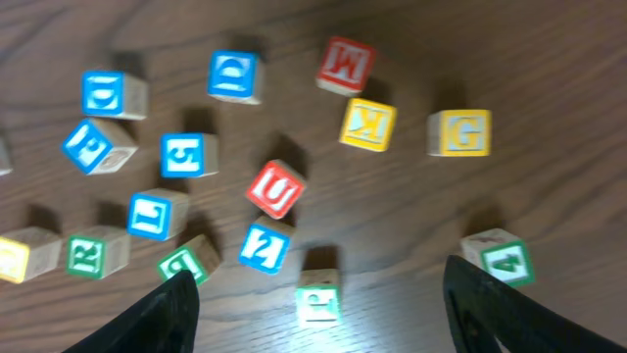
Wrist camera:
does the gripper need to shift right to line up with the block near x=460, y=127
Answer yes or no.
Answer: Yes.
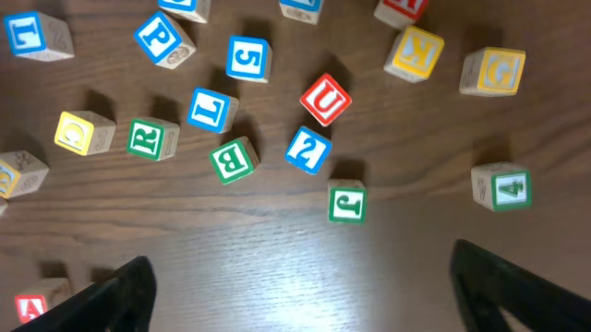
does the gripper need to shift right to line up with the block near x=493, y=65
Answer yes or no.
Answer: Yes.
